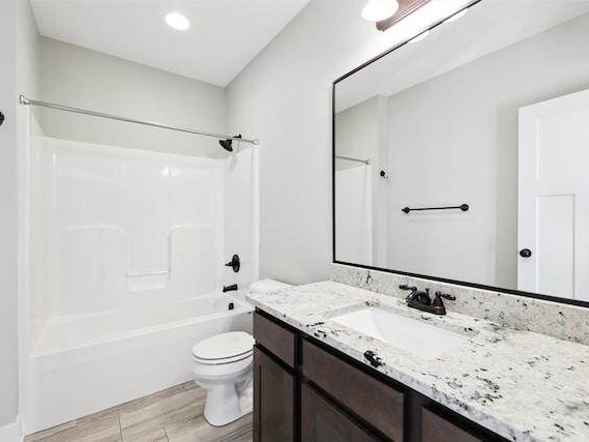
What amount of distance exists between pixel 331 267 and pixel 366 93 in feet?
3.16

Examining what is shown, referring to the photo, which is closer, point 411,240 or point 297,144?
point 411,240

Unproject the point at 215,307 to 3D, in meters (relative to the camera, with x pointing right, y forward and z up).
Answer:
(-0.79, 2.86, -0.88)

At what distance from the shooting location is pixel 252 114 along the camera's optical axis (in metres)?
2.54

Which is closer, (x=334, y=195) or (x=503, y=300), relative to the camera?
(x=503, y=300)

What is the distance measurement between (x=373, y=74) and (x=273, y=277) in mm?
1531

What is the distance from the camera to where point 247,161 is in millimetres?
2560

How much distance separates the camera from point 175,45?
91.4 inches

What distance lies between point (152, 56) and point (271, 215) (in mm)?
1768

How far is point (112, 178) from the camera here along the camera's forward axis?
2.53m

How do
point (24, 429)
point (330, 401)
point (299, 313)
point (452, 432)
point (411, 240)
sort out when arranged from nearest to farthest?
point (452, 432)
point (330, 401)
point (299, 313)
point (411, 240)
point (24, 429)

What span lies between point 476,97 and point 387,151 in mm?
416

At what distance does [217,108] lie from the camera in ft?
9.99

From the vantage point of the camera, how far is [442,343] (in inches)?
37.5

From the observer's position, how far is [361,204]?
1.51 m

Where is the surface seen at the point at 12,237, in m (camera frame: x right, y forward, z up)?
(-1.52, 1.56, -0.09)

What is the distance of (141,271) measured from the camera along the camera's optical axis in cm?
263

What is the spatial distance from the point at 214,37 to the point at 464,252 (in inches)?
90.7

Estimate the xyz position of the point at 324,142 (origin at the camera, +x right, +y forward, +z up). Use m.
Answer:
(0.19, 1.74, 0.49)

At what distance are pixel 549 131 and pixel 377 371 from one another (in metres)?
0.89

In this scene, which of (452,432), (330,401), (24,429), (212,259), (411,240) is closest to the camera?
(452,432)

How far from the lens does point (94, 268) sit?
96.1 inches
